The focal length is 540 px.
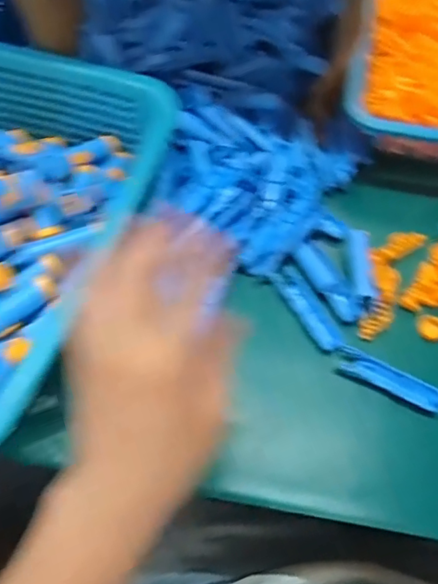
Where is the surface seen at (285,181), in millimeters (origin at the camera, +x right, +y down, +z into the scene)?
(60, -100, 478)

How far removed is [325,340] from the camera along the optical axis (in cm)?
42.9

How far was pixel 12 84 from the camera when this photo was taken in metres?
0.487

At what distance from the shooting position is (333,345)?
42.7 centimetres

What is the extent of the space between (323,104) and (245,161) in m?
0.113

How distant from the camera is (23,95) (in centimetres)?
49.5

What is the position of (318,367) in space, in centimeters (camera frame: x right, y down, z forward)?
(7.9, 5.9, 43.0)

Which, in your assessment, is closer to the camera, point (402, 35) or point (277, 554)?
point (277, 554)

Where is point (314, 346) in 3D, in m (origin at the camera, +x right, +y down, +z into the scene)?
(0.077, 0.043, 0.434)

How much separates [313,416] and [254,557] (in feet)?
0.511

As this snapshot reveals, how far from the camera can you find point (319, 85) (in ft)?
1.643

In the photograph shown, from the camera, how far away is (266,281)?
459 mm

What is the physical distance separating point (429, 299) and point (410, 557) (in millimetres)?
218

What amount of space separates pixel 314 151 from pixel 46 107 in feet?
0.852

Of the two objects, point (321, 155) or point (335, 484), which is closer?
point (335, 484)

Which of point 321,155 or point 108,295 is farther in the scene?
point 321,155

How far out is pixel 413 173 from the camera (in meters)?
0.539

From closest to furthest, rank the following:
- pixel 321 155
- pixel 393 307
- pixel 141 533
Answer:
pixel 141 533 → pixel 393 307 → pixel 321 155

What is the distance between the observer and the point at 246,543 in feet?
1.607

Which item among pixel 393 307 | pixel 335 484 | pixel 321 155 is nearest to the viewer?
pixel 335 484

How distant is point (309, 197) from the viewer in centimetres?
49.1

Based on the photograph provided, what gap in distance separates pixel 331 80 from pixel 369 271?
0.192 meters

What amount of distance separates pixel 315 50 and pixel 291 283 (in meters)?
0.228
